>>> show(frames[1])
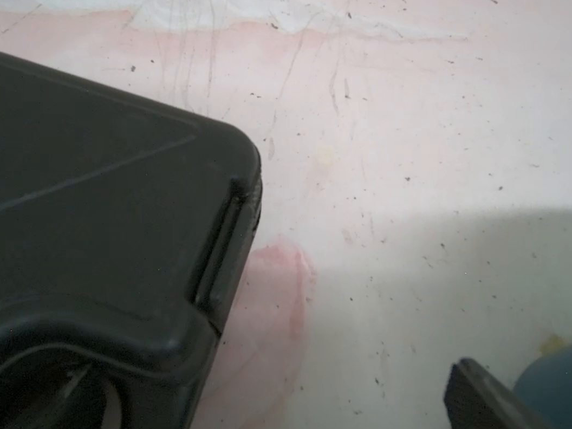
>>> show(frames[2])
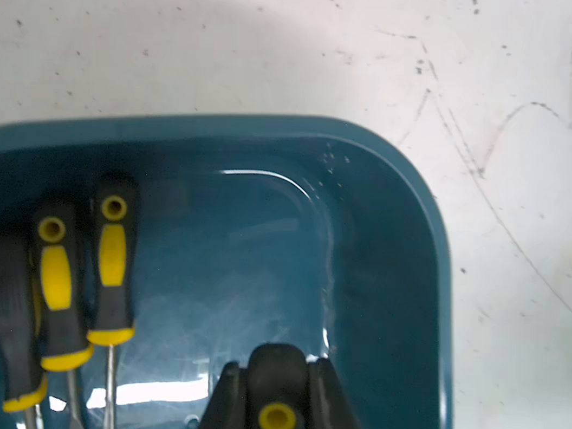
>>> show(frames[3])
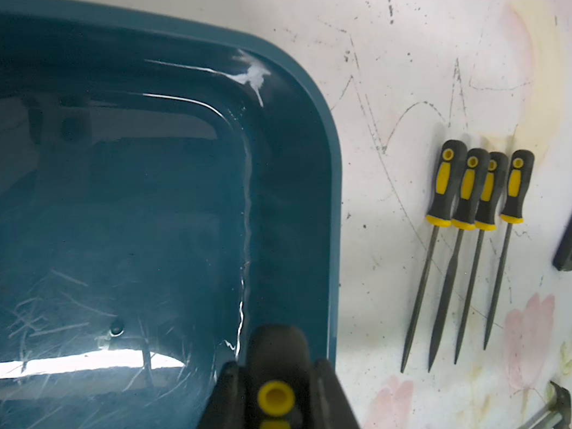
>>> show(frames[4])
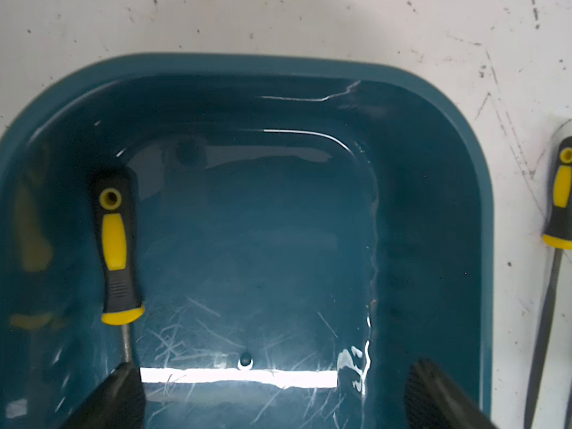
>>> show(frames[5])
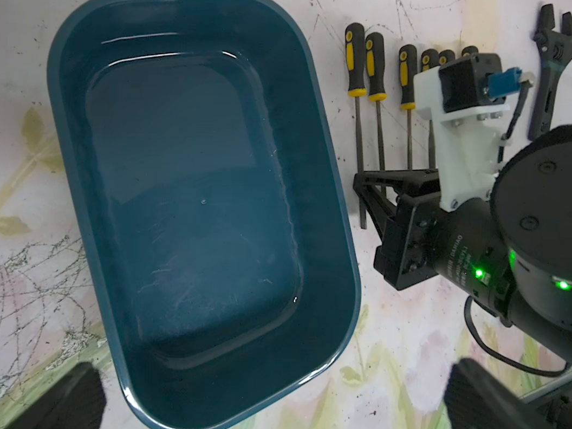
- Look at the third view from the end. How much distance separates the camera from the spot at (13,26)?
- Approximately 97 millimeters.
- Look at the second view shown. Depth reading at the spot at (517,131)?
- 210 millimeters or so.
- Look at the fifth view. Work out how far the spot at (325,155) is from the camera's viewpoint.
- Approximately 267 millimeters.
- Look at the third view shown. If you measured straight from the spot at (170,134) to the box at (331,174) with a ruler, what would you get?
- It comes to 82 millimeters.
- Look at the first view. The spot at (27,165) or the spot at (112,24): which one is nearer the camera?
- the spot at (27,165)
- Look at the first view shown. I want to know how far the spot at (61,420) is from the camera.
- 82 millimeters, roughly.
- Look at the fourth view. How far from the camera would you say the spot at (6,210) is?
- 99 millimeters or so.
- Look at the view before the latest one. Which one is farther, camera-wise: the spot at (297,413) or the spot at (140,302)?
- Probably the spot at (297,413).
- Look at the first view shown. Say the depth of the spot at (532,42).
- The depth is 263 millimeters.
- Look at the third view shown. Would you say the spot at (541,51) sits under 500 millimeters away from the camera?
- Yes
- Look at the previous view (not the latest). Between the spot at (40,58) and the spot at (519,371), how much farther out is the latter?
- Roughly 94 millimeters farther from the camera.
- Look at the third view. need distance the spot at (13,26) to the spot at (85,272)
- The distance is about 104 millimeters.
